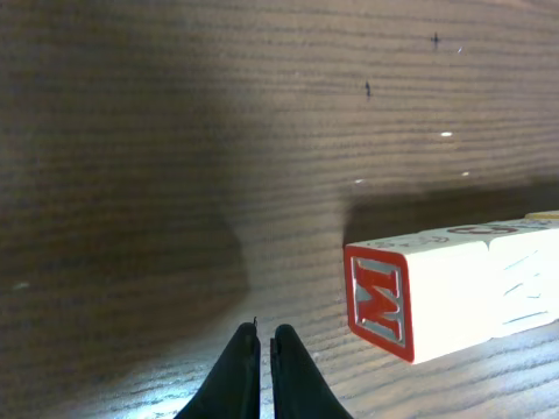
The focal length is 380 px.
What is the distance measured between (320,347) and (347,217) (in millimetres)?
43

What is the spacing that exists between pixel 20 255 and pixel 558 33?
22.5cm

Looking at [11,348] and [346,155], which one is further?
[346,155]

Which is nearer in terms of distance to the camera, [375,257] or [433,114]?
[375,257]

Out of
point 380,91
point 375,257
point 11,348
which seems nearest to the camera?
point 11,348

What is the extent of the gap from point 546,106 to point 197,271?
167 mm

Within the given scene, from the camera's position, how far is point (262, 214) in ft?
0.371

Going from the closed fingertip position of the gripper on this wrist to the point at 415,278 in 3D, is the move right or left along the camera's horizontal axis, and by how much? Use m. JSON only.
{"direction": "right", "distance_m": 0.039}

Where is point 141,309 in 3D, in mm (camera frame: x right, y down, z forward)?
(-37, 26, 99)

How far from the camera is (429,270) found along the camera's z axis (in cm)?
10.0

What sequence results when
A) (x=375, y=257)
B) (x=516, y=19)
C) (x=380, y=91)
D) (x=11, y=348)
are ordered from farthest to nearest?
(x=516, y=19) → (x=380, y=91) → (x=375, y=257) → (x=11, y=348)

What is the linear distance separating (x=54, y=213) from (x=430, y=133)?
0.125 metres

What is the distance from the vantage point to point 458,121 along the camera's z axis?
0.482ft

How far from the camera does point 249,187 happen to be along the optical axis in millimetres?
111

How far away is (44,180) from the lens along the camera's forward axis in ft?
0.293

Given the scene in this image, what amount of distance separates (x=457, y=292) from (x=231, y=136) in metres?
0.076

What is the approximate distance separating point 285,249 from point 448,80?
0.092 meters

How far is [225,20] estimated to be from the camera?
0.108 meters

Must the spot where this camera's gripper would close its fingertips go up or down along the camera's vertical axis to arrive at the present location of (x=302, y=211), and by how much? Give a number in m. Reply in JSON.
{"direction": "up", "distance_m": 0.033}

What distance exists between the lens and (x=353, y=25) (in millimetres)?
127

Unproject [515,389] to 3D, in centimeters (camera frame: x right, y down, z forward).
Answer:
(9.9, 7.6, 16.1)

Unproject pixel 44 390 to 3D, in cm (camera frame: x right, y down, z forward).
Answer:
(-5.7, 4.4, 8.9)

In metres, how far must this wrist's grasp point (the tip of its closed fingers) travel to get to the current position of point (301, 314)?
0.026

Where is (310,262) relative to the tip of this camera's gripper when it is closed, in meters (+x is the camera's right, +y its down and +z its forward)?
(0.014, -0.017, 0.025)

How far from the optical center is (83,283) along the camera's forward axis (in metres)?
0.093

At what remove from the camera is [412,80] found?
13.7cm

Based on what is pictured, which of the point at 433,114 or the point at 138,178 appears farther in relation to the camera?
the point at 433,114
